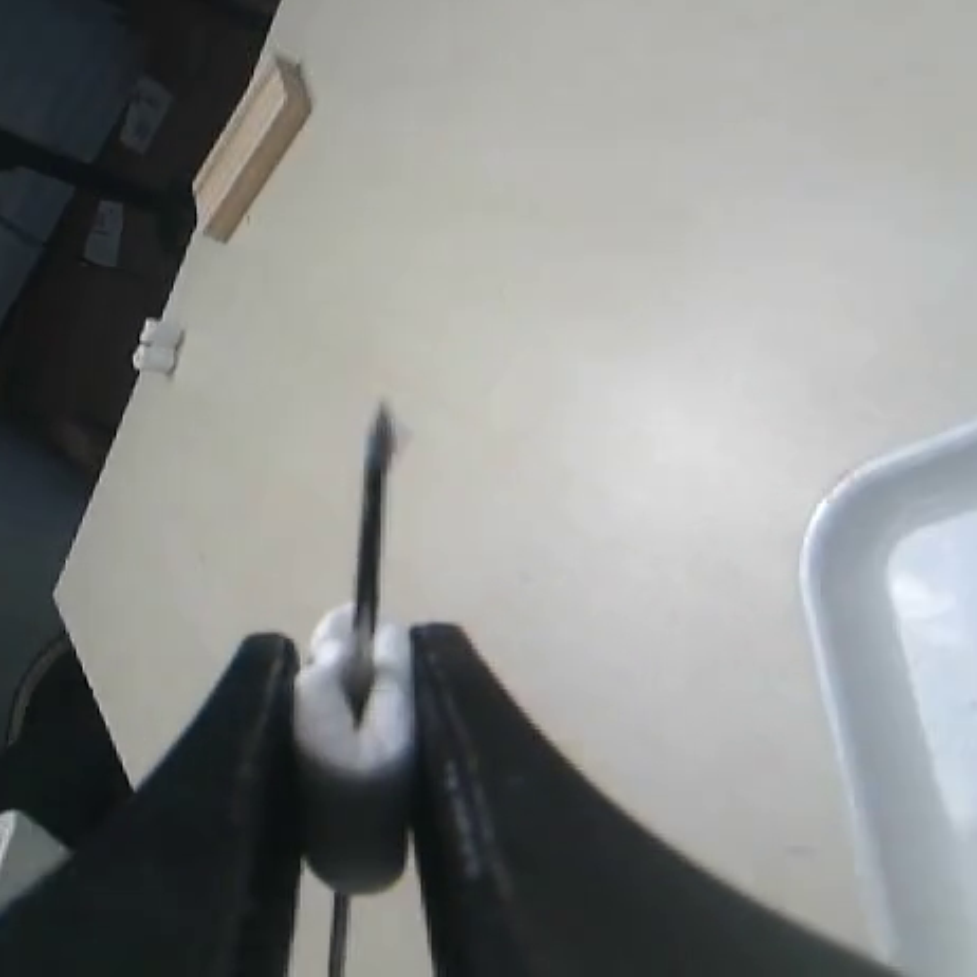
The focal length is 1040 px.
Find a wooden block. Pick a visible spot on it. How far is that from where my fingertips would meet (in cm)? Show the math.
Where the fingertips would meet: pixel (357, 717), depth ≈ 12.0 cm
Wooden block: pixel (269, 119), depth ≈ 64.4 cm
Ahead = object depth - fingertip depth = 64.4 - 12.0 = 52.4 cm
Right of the fingertips ≈ -4.7 cm
Down from the fingertips ≈ -22.2 cm
Total distance = √(ahead² + right² + down²) = √(52.4² + (-4.7)² + (-22.2)²) = 57.1 cm
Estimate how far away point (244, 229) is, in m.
0.681
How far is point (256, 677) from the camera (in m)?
0.103
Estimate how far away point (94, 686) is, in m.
0.703
